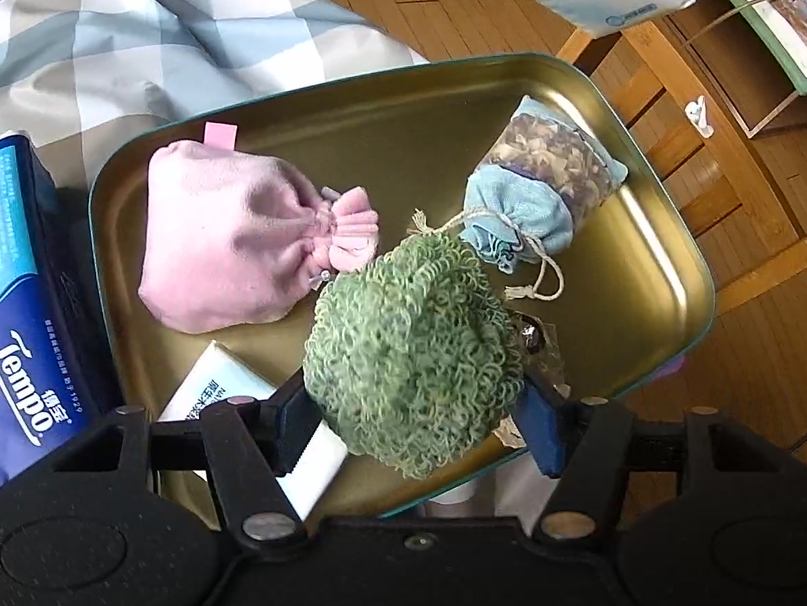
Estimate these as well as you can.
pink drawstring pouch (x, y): 227,244
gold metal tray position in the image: 619,291
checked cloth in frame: YES
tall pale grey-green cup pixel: not in this picture
